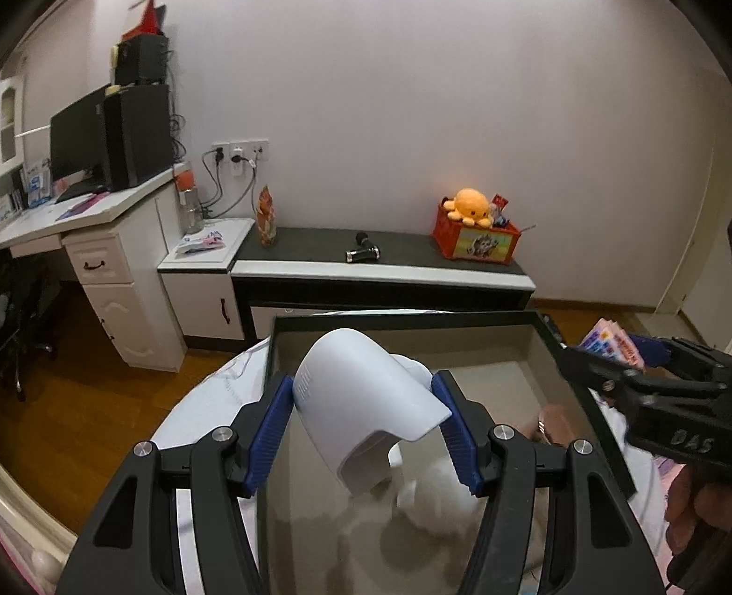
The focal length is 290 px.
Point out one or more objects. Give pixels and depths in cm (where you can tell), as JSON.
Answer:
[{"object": "open box", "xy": [497, 319], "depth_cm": 28.2}, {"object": "low dark cabinet", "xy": [380, 270], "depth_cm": 99.6}, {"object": "white desk", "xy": [86, 228]}, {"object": "red crate", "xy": [483, 244], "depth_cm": 110.1}, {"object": "white plug adapter", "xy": [366, 406], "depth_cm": 8.6}, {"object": "pink-gold jar", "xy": [553, 422], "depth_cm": 17.6}]

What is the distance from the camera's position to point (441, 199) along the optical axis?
3.916ft

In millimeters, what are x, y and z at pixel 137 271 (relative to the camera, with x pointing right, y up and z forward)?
(-749, 89, 722)

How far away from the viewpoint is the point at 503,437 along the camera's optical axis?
0.221 ft

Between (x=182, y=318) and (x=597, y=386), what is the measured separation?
124.9cm

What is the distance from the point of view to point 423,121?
98.0cm

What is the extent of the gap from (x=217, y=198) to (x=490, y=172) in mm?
1211

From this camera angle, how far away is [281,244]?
1077mm

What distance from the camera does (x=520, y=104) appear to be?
91.6cm

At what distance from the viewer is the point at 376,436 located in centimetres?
8.4

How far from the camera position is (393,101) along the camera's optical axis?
923 mm

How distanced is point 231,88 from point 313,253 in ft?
2.536

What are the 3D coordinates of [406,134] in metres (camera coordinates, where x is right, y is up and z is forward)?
(0.166, 0.651, 1.012)

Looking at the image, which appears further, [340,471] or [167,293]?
[167,293]

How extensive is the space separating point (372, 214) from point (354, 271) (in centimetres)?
36.4

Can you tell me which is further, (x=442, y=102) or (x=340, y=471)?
(x=442, y=102)

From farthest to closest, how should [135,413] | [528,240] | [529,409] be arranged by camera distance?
[528,240], [135,413], [529,409]

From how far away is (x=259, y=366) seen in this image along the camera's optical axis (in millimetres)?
262
